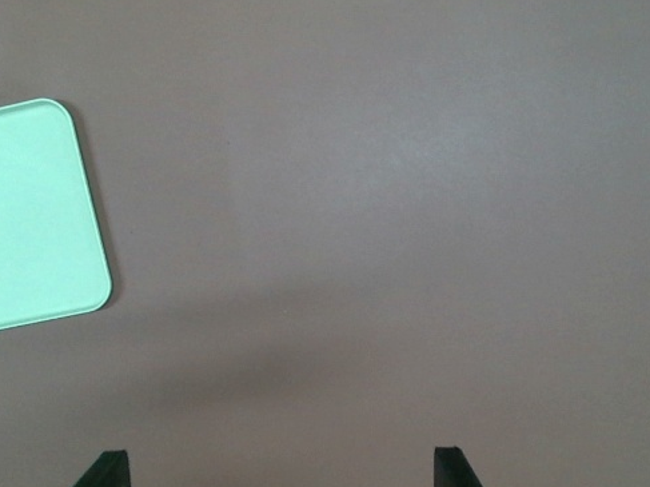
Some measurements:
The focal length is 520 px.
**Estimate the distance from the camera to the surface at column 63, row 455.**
66.1cm

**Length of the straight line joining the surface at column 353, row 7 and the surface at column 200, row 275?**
36.8cm

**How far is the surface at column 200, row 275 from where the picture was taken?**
64.0cm

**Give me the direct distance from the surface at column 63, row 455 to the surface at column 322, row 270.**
42.4cm

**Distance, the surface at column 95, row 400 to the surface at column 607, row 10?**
78.3cm

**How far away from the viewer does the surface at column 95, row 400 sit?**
65.5cm

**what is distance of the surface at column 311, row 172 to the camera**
62.8cm

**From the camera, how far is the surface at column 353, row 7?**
61.4cm

